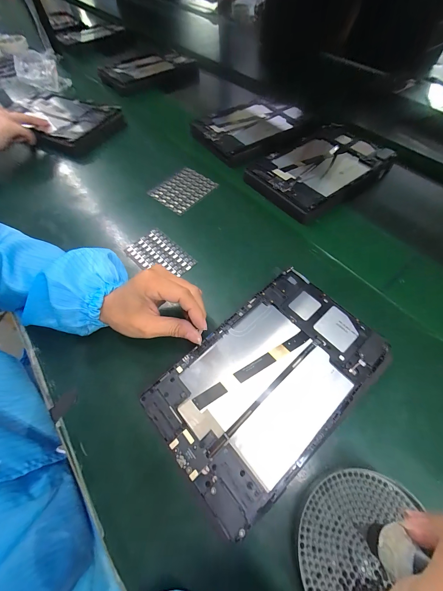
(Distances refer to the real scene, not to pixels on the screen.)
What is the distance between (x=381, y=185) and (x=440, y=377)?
0.34m

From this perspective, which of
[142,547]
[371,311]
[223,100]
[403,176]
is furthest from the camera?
[223,100]

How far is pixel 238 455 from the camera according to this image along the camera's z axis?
23.0cm

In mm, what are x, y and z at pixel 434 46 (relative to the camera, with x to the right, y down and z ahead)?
(634, -741, 676)

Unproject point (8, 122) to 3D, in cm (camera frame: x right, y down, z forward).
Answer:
(-39.5, -32.4, 45.3)

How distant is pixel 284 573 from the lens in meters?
0.20

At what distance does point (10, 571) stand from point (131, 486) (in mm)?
97

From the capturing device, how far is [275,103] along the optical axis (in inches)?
20.85

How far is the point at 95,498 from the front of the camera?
0.775ft

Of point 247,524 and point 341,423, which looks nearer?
point 247,524

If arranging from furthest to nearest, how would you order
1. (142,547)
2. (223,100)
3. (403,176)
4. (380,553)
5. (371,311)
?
(223,100) → (403,176) → (371,311) → (142,547) → (380,553)

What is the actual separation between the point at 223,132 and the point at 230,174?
9.7 cm

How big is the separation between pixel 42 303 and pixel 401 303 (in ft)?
1.40

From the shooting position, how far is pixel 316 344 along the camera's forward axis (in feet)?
0.89

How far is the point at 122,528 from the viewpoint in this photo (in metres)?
0.23

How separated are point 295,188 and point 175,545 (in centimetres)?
45.3

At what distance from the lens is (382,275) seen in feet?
1.08

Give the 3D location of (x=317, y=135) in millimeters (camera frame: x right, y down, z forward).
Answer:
(190, -318, 464)

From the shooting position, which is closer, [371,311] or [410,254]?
[371,311]

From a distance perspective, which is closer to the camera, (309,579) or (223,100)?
(309,579)

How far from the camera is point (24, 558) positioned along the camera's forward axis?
22.1cm

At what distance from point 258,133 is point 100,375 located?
0.51 metres

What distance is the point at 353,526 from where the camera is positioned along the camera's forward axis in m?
0.21
